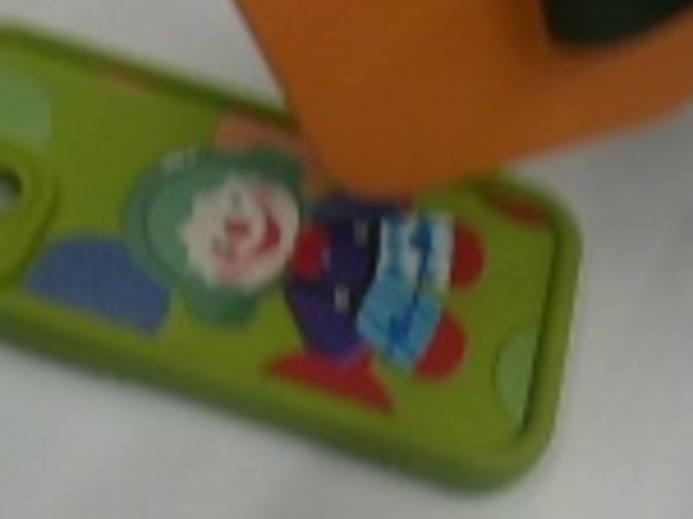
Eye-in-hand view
Distance of the surface at <268, 282> from the lens?
Answer: 20.6 centimeters
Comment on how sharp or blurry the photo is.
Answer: The photo is blurry, with soft edges and little fine detail.
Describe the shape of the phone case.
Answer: rectangle with rounded corners
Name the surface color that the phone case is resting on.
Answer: a white surface
Can you tell me which is farther away, the surface at <167, 456> or the surface at <681, 369>?
Answer: The surface at <681, 369>
